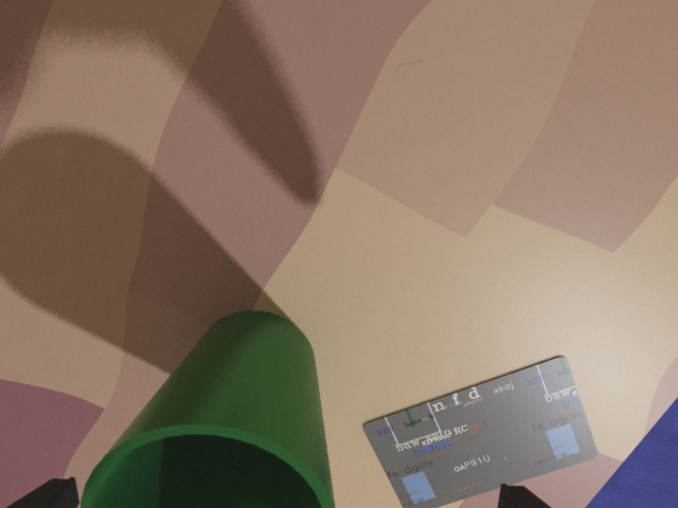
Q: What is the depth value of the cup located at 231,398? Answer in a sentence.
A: The distance from the camera to the cup located at 231,398 is 141 millimetres.
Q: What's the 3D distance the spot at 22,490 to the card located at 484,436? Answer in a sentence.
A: A straight line from the spot at 22,490 to the card located at 484,436 would be 203 millimetres long.
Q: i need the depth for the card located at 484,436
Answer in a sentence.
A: The estimated depth of the card located at 484,436 from the camera is 224 millimetres.
